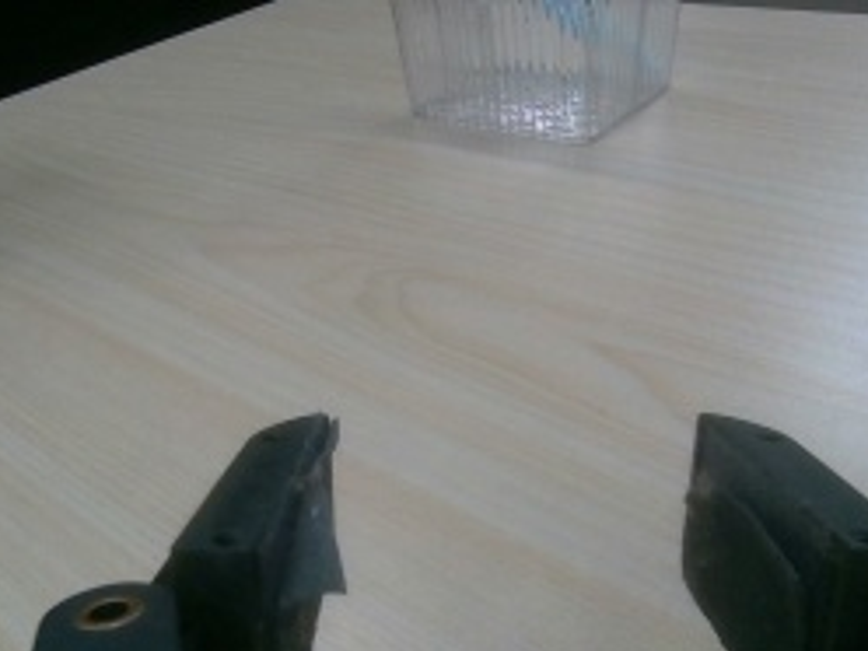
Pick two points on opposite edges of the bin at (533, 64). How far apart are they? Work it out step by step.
True size ≈ 12.0 cm
Opposite edges: (404, 71), (670, 71)
Size in pixels = 670 − 404 = 266 px
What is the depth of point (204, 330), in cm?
24.0
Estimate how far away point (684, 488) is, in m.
0.171
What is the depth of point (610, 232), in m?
0.261
